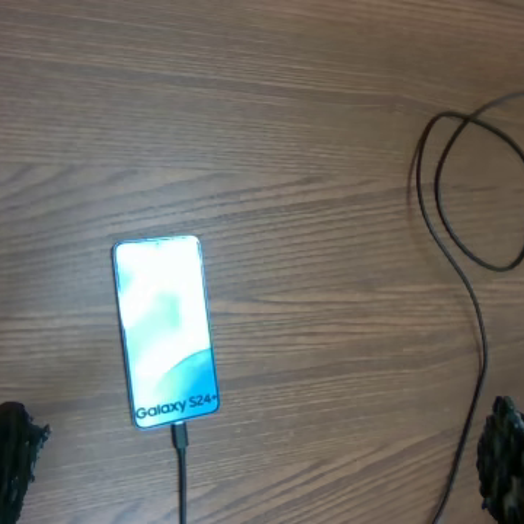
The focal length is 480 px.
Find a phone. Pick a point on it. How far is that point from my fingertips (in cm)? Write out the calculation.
Where the fingertips would meet: pixel (260, 430), depth ~ 9.5 cm
Phone: pixel (157, 262), depth ~ 40.8 cm
Ahead = object depth - fingertip depth = 40.8 - 9.5 = 31.3 cm
Right of the fingertips ~ -9.1 cm
Down from the fingertips ~ -3.4 cm
Distance = sqrt(ahead**2 + right**2 + down**2) = sqrt(31.3**2 + (-9.1)**2 + (-3.4)**2) = 32.8 cm
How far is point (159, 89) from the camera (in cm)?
43.3
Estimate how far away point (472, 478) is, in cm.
53.9
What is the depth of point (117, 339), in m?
0.397
